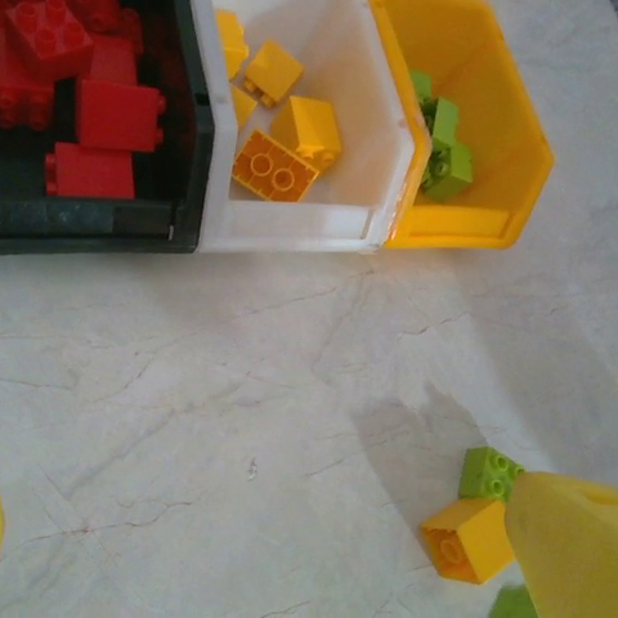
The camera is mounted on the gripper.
Would tapping the green brick at (489, 473) from the right move it closer to the middle of the image? Yes
If you read the photo like a line of Hebrew text, does the green brick at (489, 473) come before or after the middle? Before
